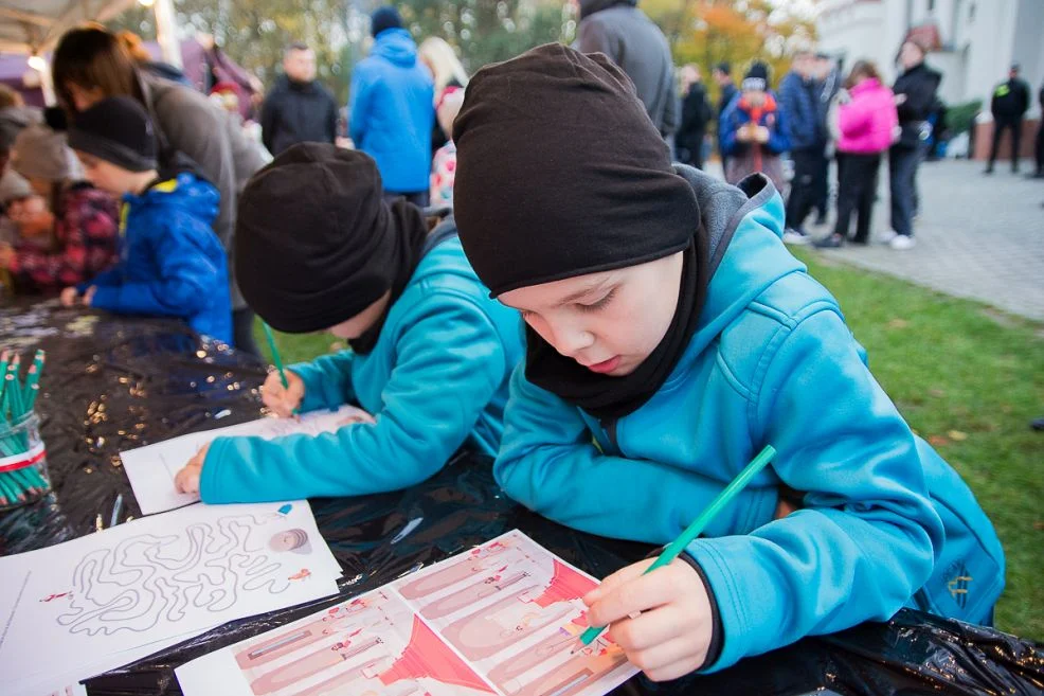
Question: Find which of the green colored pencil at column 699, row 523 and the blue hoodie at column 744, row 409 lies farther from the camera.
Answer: the blue hoodie

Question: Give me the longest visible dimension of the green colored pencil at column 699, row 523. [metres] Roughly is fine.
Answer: 0.16 m

